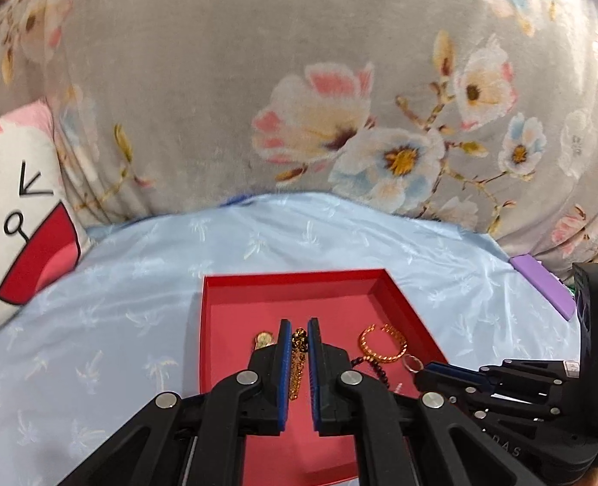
For the log: distance between the red tray at pixel (290, 281) and the grey floral blanket at pixel (299, 107)? Use a full sentence.
=> The estimated distance from the grey floral blanket at pixel (299, 107) to the red tray at pixel (290, 281) is 251 mm.
Where along the depth axis is the grey floral blanket at pixel (299, 107), counting from the camera? Use a full sentence.
=> The camera sees the grey floral blanket at pixel (299, 107) at a depth of 356 mm.
Tell me which of pixel (278, 61) and pixel (373, 132) is more distant from the lens. Use a full sentence.
=> Comparing pixel (373, 132) and pixel (278, 61), the more distant object is pixel (373, 132).
